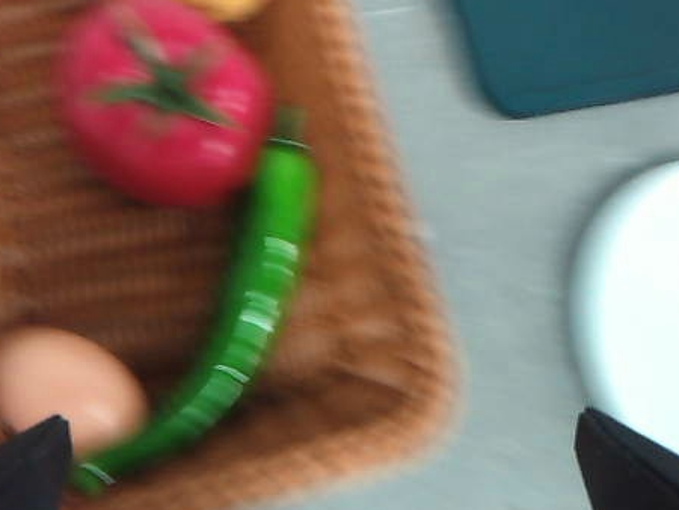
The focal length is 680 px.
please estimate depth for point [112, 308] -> 12.1 in
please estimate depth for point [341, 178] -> 11.7 in
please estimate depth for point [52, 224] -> 12.3 in
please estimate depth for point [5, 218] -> 12.0 in
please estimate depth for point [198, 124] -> 10.4 in
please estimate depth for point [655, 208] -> 14.1 in
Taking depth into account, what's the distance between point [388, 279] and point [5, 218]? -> 6.8 in
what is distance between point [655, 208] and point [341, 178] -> 6.8 in
